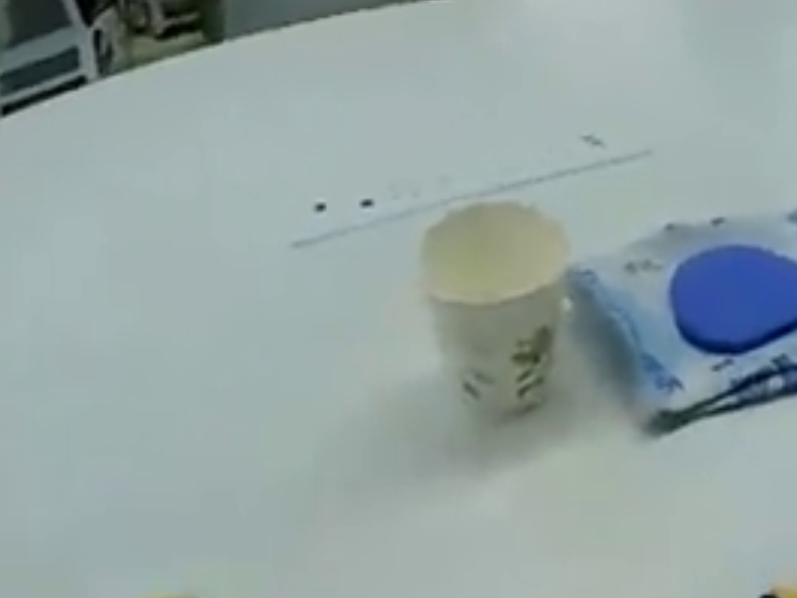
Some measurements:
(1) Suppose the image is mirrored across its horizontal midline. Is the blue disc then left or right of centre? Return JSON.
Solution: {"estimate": "right"}
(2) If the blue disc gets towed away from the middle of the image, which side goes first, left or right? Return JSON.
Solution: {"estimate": "right"}
